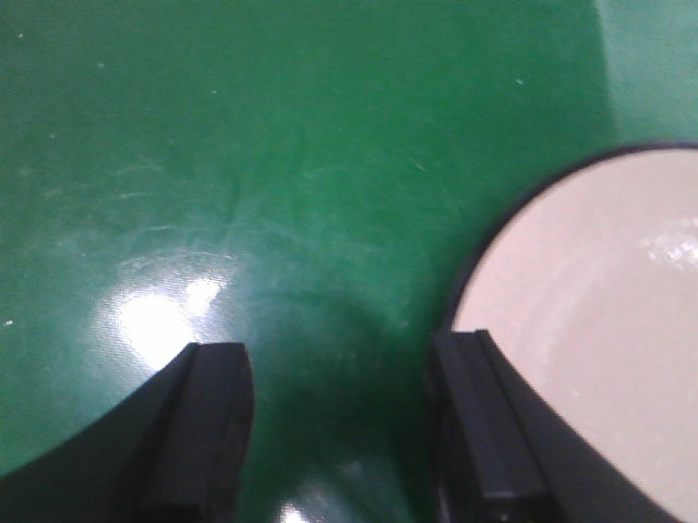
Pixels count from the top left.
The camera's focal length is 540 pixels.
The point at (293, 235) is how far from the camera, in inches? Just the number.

9.5

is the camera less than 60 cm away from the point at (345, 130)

yes

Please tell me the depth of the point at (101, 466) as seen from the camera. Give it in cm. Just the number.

6.8

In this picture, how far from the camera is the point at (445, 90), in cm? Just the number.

26.9

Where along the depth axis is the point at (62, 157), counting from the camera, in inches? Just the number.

9.4

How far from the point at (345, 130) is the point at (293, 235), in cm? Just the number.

5.9

